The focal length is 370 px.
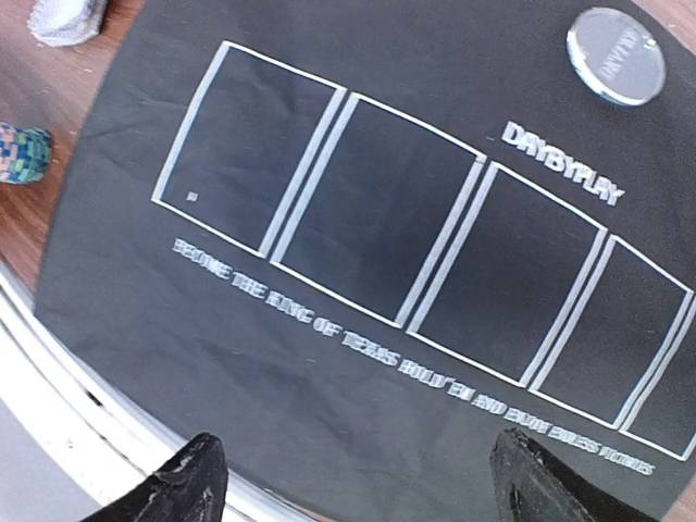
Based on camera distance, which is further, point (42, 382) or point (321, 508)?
point (42, 382)

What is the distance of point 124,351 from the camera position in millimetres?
195

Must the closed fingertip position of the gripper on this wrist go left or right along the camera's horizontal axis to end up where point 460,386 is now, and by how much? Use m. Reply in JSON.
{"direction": "right", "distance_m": 0.055}

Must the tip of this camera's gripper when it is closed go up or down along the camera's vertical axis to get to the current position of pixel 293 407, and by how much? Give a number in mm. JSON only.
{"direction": "down", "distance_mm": 27}

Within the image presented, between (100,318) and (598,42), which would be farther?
(100,318)

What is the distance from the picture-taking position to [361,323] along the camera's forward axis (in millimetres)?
182

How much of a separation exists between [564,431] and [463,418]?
2.56 inches

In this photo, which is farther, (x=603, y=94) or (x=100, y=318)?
(x=100, y=318)

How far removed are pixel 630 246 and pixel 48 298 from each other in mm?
369

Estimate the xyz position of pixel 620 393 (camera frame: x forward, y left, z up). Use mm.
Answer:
(167, -157, -79)

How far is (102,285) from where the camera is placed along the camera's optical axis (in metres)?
0.19

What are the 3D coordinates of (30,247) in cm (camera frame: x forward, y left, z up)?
(21.0, 24.8, 0.8)

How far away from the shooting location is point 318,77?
17.3 cm

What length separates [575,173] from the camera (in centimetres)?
16.3

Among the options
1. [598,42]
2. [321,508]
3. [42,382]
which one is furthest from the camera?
[42,382]

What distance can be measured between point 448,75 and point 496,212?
2.87 inches

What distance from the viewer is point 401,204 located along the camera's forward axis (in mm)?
175

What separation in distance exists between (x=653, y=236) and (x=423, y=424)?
16.6cm

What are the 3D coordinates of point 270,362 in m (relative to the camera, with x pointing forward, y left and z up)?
(0.188, 0.044, -0.056)

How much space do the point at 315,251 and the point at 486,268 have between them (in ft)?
0.28

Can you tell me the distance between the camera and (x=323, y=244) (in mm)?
181

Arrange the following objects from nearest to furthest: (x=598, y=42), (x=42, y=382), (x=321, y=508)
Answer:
(x=598, y=42) < (x=321, y=508) < (x=42, y=382)

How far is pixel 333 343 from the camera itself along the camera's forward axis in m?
0.18

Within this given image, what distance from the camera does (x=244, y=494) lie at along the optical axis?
0.667 feet

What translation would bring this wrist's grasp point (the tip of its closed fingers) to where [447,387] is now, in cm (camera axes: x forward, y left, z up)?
(8.8, -4.8, -1.3)

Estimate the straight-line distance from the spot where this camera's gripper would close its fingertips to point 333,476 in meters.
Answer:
0.12

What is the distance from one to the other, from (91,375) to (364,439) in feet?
0.65
